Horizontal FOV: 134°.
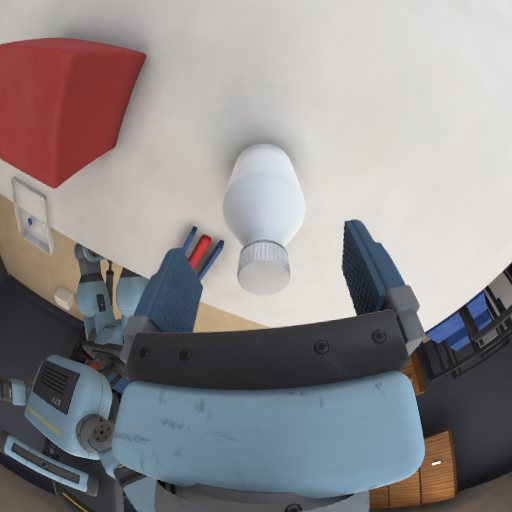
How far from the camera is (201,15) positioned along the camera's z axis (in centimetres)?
13.0

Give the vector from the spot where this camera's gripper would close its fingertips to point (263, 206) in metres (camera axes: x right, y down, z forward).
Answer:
(0.000, -0.036, 0.020)

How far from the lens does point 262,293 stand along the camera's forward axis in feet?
0.455

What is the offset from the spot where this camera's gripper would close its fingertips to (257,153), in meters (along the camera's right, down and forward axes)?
(-0.004, -0.107, 0.078)

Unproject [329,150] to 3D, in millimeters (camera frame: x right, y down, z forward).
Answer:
(93, -133, 243)

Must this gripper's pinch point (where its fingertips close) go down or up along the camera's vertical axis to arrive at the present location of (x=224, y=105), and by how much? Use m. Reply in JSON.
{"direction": "up", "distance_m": 0.176}

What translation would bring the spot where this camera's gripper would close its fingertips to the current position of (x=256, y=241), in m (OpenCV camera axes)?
(-0.005, -0.010, 0.002)

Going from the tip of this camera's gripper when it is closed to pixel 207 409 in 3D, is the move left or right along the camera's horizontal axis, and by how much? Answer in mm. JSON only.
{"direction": "left", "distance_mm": 19}

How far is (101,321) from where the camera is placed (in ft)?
2.685

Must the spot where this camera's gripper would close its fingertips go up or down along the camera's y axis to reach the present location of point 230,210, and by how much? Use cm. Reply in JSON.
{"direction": "up", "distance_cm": 3.7}

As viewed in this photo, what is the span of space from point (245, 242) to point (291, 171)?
0.094 m

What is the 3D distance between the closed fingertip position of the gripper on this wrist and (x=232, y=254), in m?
0.238

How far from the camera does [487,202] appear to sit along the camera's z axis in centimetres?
25.2

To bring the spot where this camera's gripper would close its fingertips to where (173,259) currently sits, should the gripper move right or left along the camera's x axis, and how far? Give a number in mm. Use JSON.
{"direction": "left", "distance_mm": 52}

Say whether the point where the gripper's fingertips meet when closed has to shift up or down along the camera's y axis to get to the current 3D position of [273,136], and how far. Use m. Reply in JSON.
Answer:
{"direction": "up", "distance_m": 0.145}

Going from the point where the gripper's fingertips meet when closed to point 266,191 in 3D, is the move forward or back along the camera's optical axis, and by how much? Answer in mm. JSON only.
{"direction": "forward", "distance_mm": 25}

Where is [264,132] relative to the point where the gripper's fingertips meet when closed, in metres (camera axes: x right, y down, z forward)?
(0.005, -0.149, 0.102)

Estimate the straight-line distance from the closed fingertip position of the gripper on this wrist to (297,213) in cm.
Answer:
5.7

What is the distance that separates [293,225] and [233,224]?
4.6 centimetres

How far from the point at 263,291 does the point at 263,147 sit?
17.1 cm
